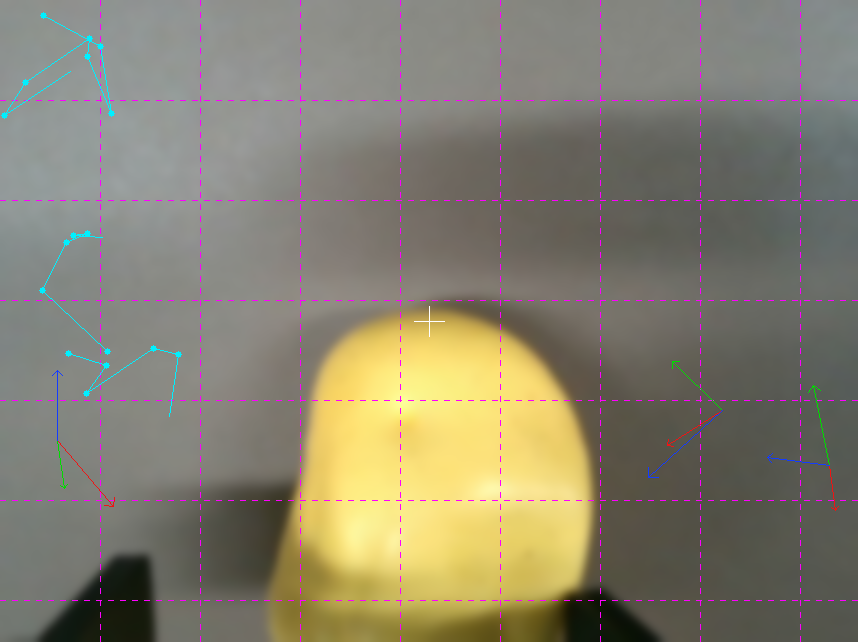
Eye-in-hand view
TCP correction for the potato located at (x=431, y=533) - right by 14 millimetres / up by 28 millimetres
